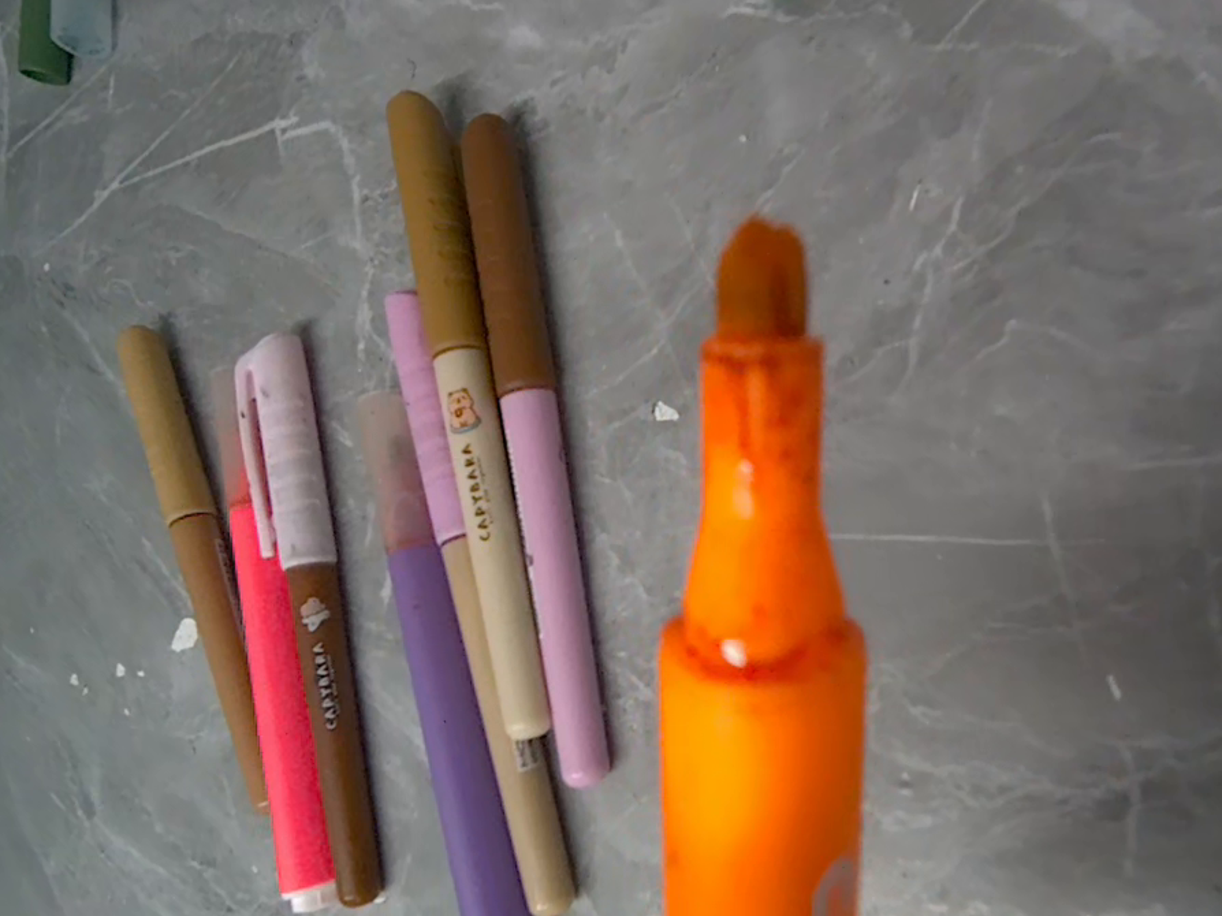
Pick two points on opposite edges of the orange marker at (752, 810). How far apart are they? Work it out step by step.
Real size ≈ 1.4 cm
Edge pixels: (663, 810), (860, 810)
Size in the image = 860 - 663 = 197 px
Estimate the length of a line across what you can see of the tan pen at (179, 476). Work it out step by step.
Real size ≈ 11.9 cm
Edge pixels: (136, 326), (256, 737)
Size in the image = √((256 - 136)² + (737 - 326)²) = 428 px
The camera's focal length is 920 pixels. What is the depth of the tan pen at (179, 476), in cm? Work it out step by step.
Distance = focal length · real size / size in the image = 920 · 11.9 / 428 = 25.6 cm
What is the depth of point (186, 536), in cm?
25.5
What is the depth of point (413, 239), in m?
0.205
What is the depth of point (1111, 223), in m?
0.152
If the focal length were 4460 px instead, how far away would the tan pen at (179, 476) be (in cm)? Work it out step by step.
Distance = focal length · real size / size in the image = 4460 · 11.9 / 428 = 124.0 cm
